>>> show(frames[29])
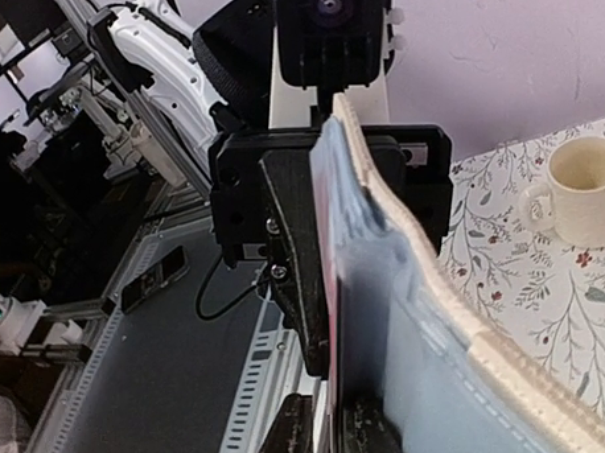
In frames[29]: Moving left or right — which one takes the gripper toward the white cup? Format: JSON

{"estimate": "right"}

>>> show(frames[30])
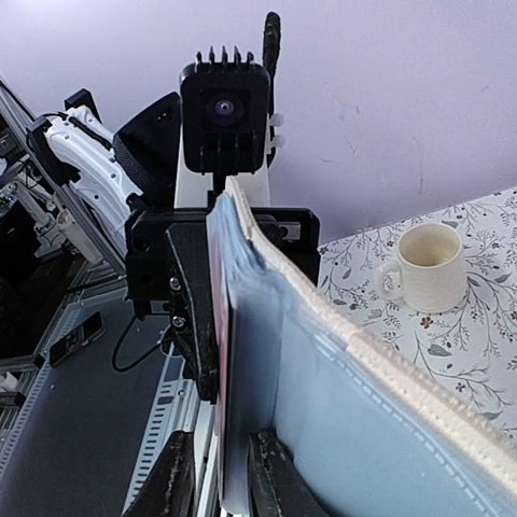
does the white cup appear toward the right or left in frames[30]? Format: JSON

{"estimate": "right"}

